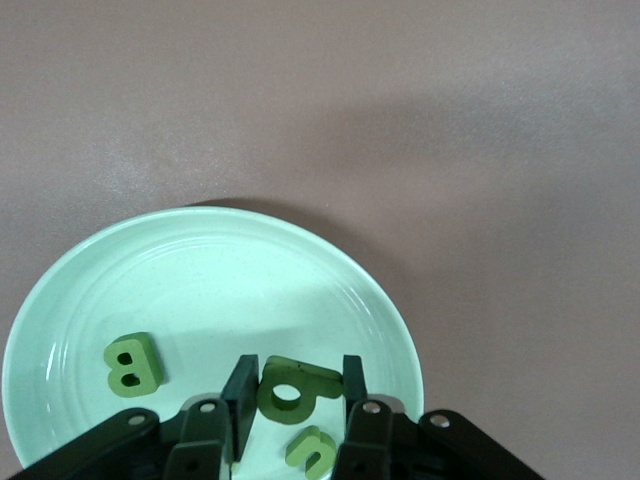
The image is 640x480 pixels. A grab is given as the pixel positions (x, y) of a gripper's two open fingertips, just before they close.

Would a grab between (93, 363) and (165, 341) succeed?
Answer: Yes

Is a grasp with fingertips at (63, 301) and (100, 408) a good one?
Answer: No

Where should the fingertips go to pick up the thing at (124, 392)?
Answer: [[92, 371], [175, 352]]

